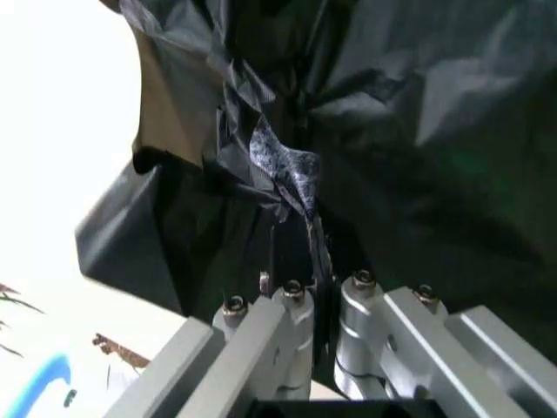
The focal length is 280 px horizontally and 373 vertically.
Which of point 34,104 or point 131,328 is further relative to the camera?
point 131,328

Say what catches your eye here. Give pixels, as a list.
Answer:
- black film (283, 165)

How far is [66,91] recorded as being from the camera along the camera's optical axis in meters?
0.290

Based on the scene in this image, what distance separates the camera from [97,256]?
0.174 metres

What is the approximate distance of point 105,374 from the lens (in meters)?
1.091

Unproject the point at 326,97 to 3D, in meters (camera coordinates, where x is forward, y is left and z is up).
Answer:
(0.156, -0.027, 0.046)

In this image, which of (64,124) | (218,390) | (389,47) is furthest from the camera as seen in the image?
(64,124)

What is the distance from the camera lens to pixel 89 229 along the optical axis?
0.594 ft

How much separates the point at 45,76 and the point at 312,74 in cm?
29.9

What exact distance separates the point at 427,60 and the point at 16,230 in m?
0.612

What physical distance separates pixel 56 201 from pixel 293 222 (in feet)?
1.390

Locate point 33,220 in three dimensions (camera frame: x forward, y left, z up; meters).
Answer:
(0.434, 0.382, -0.014)

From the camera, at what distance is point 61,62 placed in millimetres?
273

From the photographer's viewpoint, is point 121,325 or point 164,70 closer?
point 164,70

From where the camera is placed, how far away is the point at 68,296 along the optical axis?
52.7cm

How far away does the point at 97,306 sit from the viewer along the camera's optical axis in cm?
51.9

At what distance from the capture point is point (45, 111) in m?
0.316

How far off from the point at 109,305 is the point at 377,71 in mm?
539
